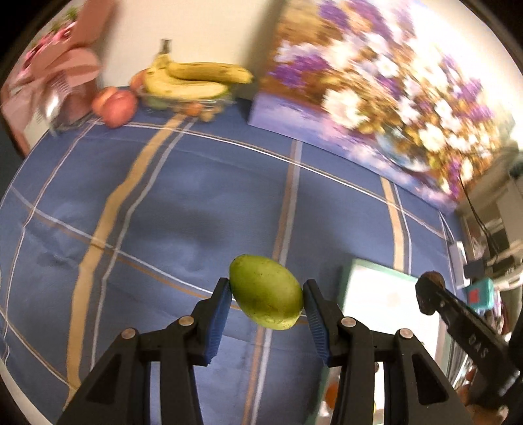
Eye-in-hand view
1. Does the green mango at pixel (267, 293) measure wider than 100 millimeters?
No
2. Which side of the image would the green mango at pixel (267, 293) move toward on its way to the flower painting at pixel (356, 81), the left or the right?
Right
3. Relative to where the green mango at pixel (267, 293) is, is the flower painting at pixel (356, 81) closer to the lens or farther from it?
Farther
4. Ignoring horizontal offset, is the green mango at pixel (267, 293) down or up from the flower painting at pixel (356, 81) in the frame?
Down
